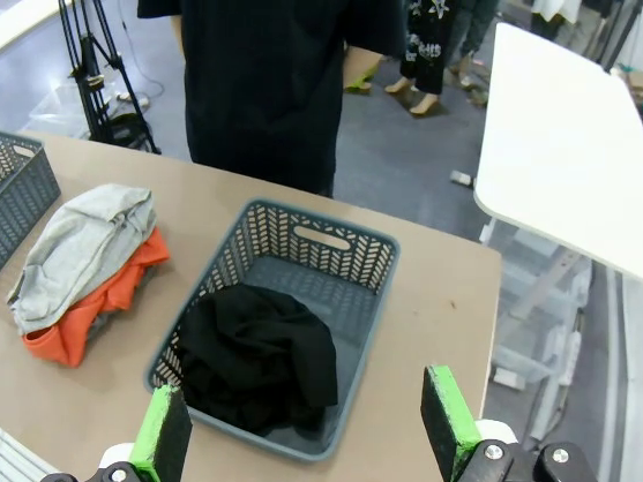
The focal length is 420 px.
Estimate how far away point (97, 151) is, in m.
0.790
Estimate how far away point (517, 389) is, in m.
1.553
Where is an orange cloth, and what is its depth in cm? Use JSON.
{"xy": [59, 343], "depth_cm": 50.5}
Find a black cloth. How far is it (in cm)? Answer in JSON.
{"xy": [256, 354], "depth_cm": 44.7}
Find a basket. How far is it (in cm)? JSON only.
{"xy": [8, 187], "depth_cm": 57.3}
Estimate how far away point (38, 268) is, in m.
0.546
